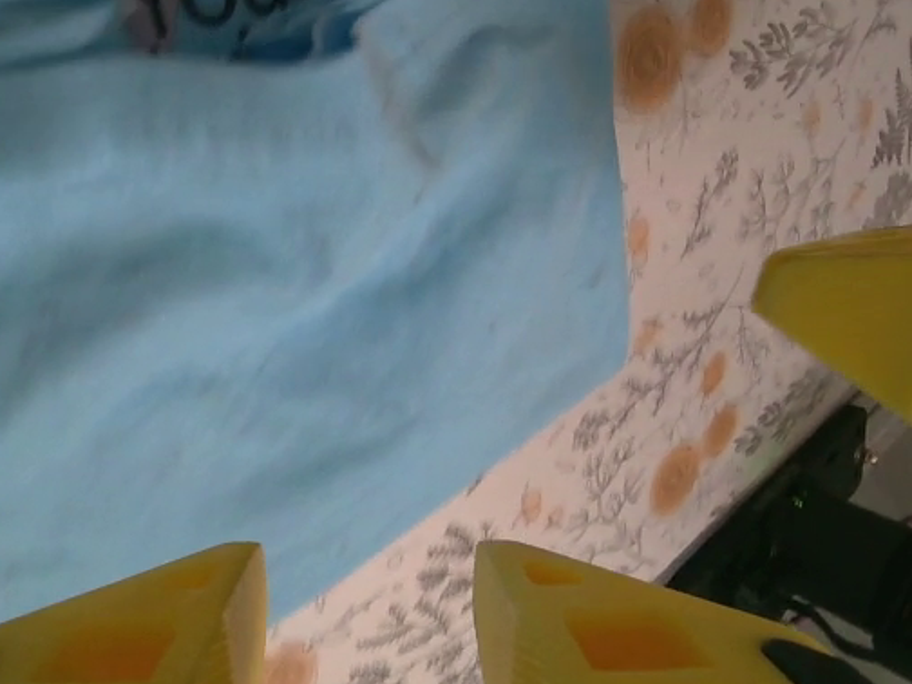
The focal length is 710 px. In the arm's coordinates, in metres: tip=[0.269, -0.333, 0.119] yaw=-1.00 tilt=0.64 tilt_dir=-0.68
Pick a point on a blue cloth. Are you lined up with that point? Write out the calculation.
Blue cloth: pixel (122, 312)
Spot straight below the gripper: (142, 379)
Offset right in the picture ≈ -0.006 m
Offset up in the picture ≈ 0.019 m
Picture right, in the arm's axes = (cos(yaw), sin(yaw)) = (cos(-1.00), sin(-1.00)) = (0.540, -0.841)
Picture up, in the arm's axes = (-sin(yaw), cos(yaw)) = (0.841, 0.540)
Move = offset right * picture right + offset up * picture up = -0.006 * (0.540, -0.841) + 0.019 * (0.841, 0.540) = (0.013, 0.015) m
New position = tip + move = (0.269, -0.333) + (0.013, 0.015) = (0.282, -0.318) m
Distance to move = sqrt(0.013^2 + 0.015^2) = 0.01985 m
Lined up (within 0.02 m)? 0.01985 < 0.02, so yes
